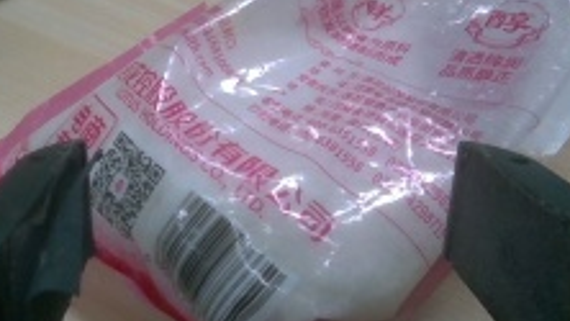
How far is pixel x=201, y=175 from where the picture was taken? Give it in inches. Somewhere near 5.1 in.
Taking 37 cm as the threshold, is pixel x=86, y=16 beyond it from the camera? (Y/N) N
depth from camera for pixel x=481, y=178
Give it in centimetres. Looks like 9.5 cm.
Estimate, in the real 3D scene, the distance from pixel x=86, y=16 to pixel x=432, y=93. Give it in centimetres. Estimated: 16.6 cm.
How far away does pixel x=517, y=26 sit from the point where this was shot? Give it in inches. It's about 6.3 in away.
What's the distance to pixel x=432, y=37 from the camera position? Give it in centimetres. The depth is 17.0 cm.
